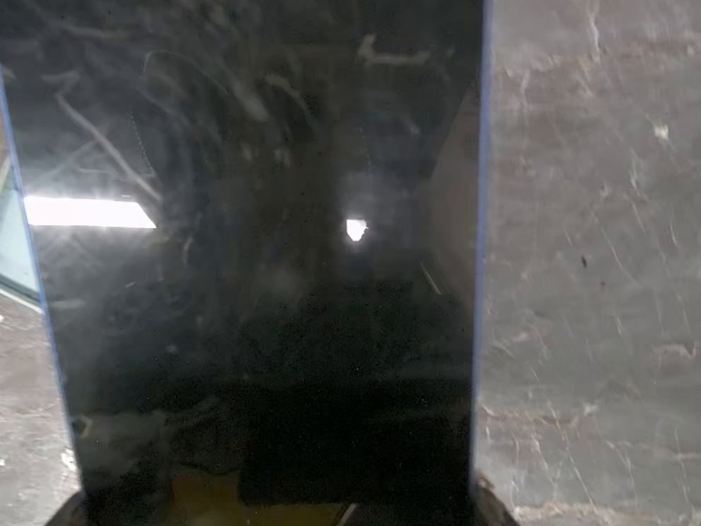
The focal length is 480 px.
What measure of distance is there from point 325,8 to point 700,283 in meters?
0.228

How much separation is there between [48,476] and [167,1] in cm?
24.7

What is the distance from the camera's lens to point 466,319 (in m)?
0.082

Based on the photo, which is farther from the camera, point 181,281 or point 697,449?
point 697,449

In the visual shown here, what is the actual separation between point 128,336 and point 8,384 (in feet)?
0.710

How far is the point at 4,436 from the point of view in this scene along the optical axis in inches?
9.02

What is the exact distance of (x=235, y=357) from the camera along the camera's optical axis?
3.11 inches

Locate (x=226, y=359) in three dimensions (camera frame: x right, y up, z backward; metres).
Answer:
(-0.021, -0.015, -0.079)

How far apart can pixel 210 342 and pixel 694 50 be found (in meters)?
0.264

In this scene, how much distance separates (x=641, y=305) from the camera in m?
0.233

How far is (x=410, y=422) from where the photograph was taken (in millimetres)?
85

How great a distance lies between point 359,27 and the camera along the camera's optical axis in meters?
0.070

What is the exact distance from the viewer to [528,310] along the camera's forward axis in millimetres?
233

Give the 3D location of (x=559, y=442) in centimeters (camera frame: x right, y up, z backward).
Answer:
(8.8, -7.2, -22.8)

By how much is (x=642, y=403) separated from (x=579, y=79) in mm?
139

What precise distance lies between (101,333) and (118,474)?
0.083ft

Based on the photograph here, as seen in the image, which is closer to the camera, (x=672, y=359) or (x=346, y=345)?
(x=346, y=345)

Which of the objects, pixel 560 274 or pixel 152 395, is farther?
pixel 560 274

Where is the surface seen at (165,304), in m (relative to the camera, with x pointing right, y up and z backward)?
(-0.031, -0.006, -0.076)

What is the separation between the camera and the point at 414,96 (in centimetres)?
7.2

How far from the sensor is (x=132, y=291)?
7.6 cm
